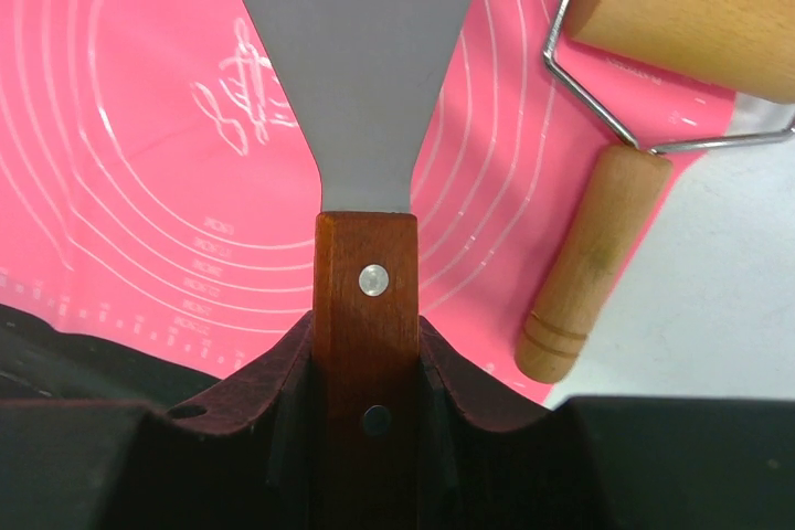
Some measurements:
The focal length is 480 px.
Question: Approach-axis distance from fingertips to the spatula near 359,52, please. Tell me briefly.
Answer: Still 19 mm.

